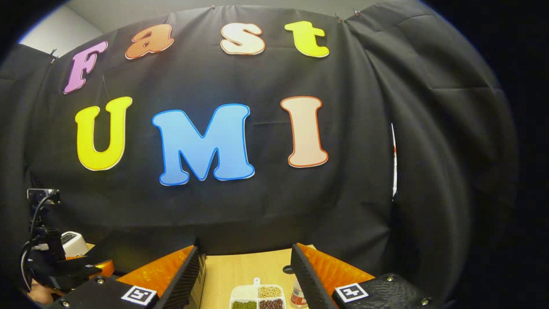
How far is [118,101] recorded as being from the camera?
1.586 feet

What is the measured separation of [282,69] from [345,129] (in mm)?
362

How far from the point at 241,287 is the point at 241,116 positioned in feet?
2.064

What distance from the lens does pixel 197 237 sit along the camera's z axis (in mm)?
486

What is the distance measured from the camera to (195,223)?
0.568 metres

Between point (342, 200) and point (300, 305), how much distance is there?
1.577ft

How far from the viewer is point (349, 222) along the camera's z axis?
0.681 metres

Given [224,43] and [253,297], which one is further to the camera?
[224,43]

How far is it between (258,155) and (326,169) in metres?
0.271

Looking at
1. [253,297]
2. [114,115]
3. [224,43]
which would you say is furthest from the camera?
[224,43]

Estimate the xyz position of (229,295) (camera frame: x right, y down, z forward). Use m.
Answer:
(-0.109, 0.465, 0.375)

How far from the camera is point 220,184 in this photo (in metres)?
0.594

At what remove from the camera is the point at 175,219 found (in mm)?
550

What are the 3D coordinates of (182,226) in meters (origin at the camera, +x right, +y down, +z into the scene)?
(-0.326, 0.293, 0.555)

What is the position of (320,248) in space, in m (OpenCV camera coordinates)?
(0.216, 0.443, 0.675)

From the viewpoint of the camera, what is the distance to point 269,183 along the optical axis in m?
0.635

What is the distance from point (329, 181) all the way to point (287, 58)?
581 mm

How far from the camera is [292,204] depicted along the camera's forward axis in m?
0.654

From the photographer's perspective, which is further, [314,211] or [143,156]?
[314,211]

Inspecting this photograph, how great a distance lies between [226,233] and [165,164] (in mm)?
359

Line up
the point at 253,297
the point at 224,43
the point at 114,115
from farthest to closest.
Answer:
the point at 224,43, the point at 114,115, the point at 253,297

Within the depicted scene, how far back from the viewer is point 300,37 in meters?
0.697

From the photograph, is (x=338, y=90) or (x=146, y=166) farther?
(x=338, y=90)
